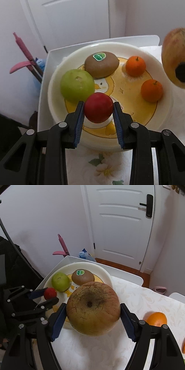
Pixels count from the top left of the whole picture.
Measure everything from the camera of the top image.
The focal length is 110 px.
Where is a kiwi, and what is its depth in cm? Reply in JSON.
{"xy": [102, 63], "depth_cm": 17.6}
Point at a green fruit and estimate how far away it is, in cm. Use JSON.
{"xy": [77, 85], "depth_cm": 14.0}
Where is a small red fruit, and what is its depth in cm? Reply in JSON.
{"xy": [99, 107], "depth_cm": 10.2}
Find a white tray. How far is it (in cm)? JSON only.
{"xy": [44, 82], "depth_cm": 16.4}
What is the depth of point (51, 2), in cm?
74.5
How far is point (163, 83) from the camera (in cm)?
16.2
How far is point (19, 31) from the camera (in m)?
0.68
